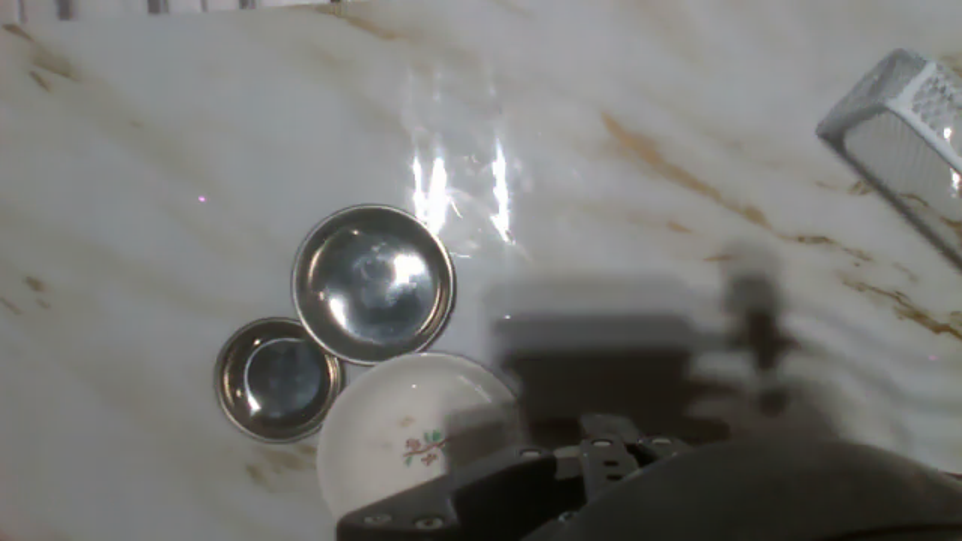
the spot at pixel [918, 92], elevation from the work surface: 63 mm
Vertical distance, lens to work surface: 337 mm
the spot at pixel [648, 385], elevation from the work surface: 0 mm
